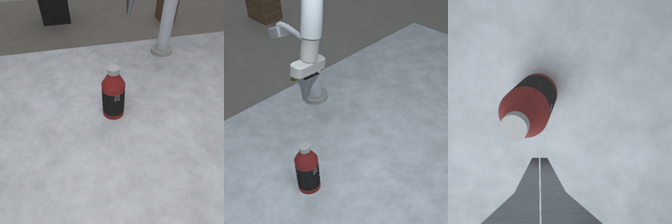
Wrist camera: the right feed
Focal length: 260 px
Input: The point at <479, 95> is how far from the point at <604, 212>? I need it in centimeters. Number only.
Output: 29.8
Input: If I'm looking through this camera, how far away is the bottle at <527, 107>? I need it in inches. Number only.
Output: 11.2
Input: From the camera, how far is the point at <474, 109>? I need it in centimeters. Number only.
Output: 42.9
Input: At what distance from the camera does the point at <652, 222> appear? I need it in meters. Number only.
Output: 0.466
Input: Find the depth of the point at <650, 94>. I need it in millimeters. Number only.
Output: 395
